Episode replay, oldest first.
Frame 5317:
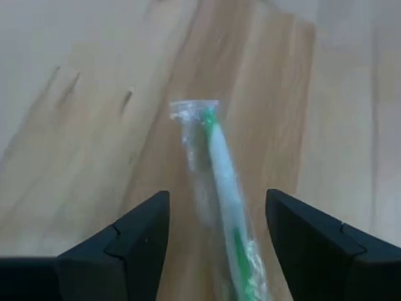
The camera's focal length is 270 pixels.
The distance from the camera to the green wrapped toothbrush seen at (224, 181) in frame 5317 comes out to 126 mm.
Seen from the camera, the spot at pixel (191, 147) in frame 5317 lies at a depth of 131 mm.
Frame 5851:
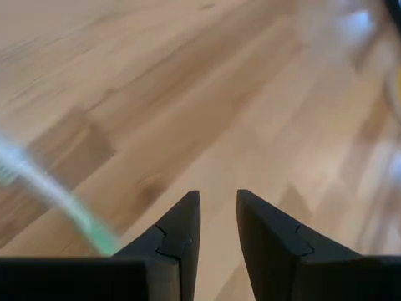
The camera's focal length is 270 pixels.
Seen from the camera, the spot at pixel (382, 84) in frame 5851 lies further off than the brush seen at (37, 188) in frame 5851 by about 274 mm.
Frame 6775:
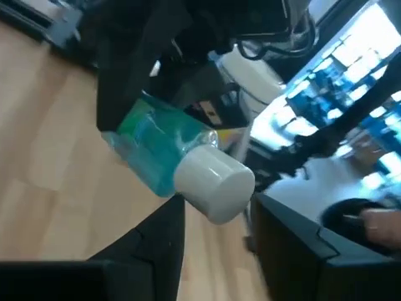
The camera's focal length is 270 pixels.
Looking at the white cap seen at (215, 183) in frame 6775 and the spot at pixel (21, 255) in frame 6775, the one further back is the spot at pixel (21, 255) in frame 6775.
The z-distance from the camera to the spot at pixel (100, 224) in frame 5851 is 168 mm.
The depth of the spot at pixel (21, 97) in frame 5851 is 156 mm.
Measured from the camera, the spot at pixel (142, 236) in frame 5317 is 68 mm away.
